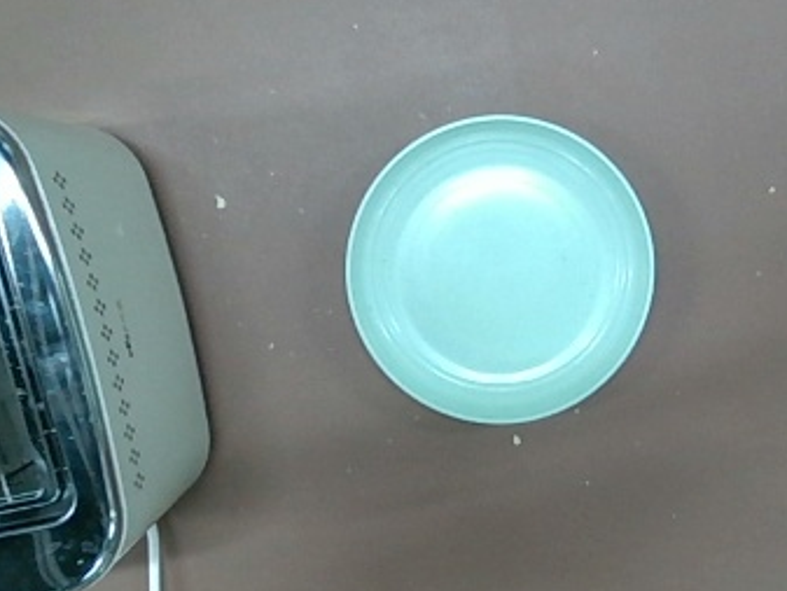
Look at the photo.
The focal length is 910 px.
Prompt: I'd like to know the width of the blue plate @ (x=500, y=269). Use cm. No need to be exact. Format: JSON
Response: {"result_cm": 20}

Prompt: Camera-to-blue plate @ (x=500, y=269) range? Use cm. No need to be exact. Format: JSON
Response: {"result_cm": 60}

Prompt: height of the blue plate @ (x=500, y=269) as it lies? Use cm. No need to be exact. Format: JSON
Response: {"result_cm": 2}

